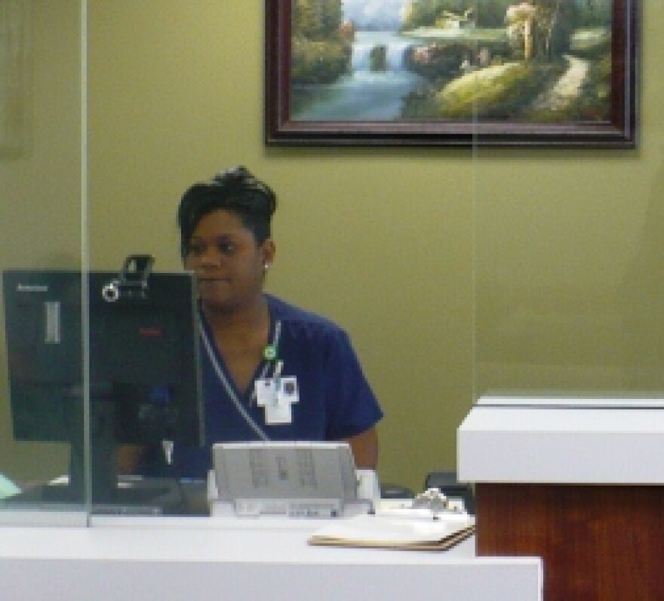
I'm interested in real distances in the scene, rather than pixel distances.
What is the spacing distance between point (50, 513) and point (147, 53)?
18.6 ft

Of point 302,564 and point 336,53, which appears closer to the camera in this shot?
point 302,564

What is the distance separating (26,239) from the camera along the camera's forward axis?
4027mm

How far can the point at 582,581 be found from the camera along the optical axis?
10.9ft

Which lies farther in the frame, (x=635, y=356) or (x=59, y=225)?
(x=635, y=356)

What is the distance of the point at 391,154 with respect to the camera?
9.23 m

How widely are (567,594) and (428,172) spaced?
19.5 feet

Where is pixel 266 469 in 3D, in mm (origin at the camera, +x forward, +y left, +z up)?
(4814, 113, -292)

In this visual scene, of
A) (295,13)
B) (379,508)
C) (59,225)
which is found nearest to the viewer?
(59,225)

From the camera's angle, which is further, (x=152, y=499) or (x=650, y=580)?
(x=152, y=499)

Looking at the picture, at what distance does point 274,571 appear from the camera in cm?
330

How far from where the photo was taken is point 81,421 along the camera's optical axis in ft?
13.0

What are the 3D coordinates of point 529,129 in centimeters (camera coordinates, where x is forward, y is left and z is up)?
(596, -42, 37)

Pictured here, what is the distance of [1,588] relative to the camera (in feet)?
11.1

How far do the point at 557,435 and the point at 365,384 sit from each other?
4603 millimetres

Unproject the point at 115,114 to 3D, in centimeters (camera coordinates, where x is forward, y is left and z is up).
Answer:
(950, 74, 63)

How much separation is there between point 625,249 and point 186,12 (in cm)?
430

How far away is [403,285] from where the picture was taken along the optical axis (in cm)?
929

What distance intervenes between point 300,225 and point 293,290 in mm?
219

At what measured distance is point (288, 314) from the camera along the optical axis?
26.6 feet

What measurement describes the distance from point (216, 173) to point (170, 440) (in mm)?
3713

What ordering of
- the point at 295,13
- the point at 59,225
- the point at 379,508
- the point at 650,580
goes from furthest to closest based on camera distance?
1. the point at 295,13
2. the point at 379,508
3. the point at 59,225
4. the point at 650,580

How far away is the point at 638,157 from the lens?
18.0 feet
